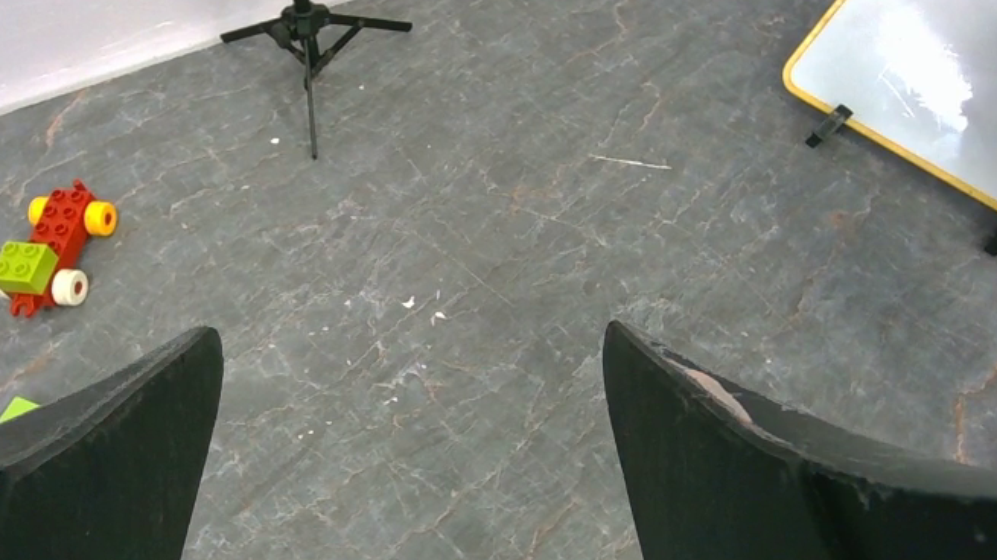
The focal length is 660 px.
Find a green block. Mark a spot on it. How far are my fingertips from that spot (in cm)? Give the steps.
Where the fingertips would meet: pixel (409, 341), depth ≈ 14.9 cm
Green block: pixel (25, 265), depth ≈ 46.0 cm
Forward = object depth − fingertip depth = 46.0 − 14.9 = 31.1 cm
Right of the fingertips ≈ -27.5 cm
Down from the fingertips ≈ -1.4 cm
Distance = √(forward² + right² + down²) = √(31.1² + (-27.5)² + (-1.4)²) = 41.5 cm
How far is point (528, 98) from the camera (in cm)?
60.4
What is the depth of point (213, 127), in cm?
59.3
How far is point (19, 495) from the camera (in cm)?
7.3
